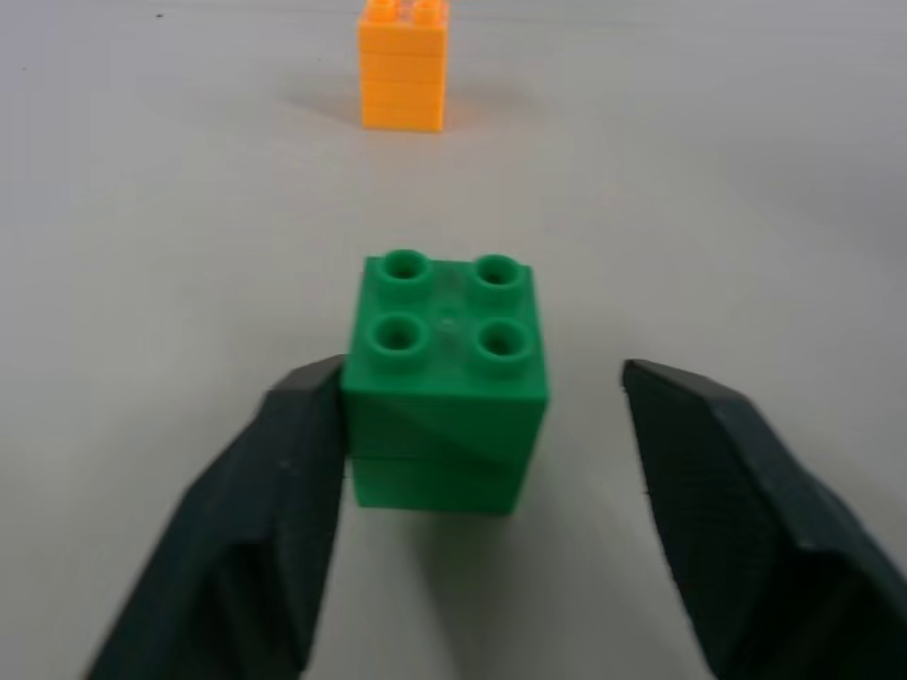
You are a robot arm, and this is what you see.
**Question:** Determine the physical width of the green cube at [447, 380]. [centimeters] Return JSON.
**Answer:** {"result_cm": 3}

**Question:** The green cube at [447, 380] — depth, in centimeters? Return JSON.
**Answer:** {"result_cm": 8}

